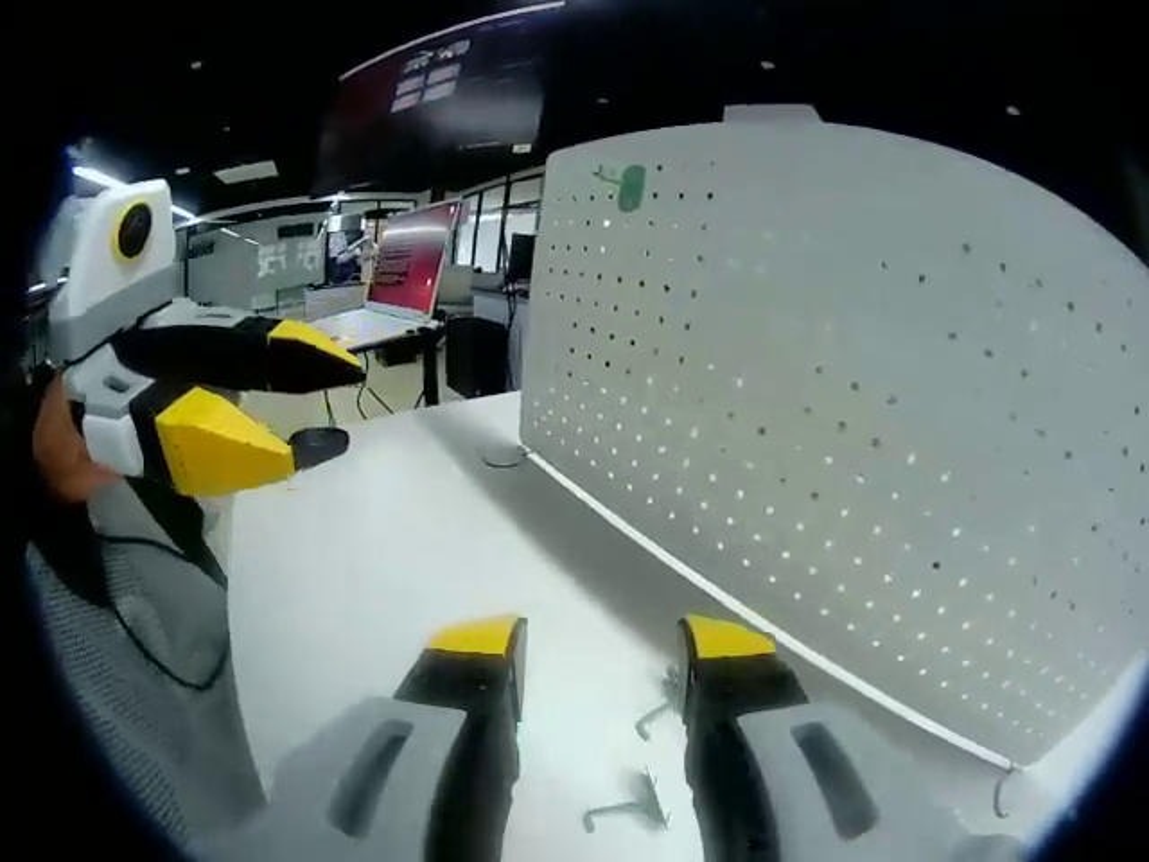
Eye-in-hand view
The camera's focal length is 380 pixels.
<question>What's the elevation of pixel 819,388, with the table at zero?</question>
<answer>about 19.4 centimetres</answer>
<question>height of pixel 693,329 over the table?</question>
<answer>about 20.3 centimetres</answer>
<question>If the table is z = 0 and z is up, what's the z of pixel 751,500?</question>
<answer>about 10.0 centimetres</answer>
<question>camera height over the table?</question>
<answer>about 23.8 centimetres</answer>
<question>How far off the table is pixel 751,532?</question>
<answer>about 7.7 centimetres</answer>
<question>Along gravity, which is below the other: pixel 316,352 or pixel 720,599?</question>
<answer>pixel 720,599</answer>
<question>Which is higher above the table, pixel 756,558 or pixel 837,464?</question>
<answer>pixel 837,464</answer>
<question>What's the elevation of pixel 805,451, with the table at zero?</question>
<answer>about 15.2 centimetres</answer>
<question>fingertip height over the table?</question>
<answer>about 13.4 centimetres</answer>
